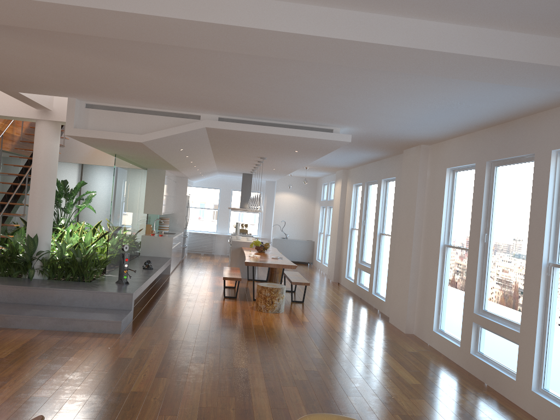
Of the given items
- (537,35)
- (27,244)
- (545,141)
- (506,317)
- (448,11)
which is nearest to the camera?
(448,11)

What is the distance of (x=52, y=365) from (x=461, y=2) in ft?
14.4

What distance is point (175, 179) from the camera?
12.5 meters

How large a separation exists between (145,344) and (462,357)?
11.7ft

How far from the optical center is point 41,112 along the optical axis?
22.0 feet

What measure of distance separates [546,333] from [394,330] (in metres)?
3.01

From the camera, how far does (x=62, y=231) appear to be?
9.58 m

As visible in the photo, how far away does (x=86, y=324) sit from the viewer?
5628 mm

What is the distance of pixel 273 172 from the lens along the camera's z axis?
12.0 meters

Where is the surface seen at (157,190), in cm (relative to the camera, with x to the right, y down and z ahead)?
(-266, -42, 1053)

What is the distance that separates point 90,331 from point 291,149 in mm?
3674

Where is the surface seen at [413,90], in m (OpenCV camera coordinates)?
(1.13, -1.01, 4.10)

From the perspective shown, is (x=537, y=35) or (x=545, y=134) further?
(x=545, y=134)

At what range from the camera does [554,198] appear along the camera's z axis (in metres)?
4.27

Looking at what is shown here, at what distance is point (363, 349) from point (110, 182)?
747 centimetres

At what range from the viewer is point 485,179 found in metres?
5.35

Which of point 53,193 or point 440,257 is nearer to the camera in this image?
point 440,257

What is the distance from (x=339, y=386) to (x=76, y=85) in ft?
13.1

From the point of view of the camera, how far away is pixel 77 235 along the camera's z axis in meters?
7.95

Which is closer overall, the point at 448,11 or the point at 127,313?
the point at 448,11

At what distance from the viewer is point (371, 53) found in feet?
9.97

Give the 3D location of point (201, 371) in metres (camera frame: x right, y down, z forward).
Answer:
(-0.75, 1.55, 4.64)

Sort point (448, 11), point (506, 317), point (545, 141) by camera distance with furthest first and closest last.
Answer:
point (506, 317)
point (545, 141)
point (448, 11)
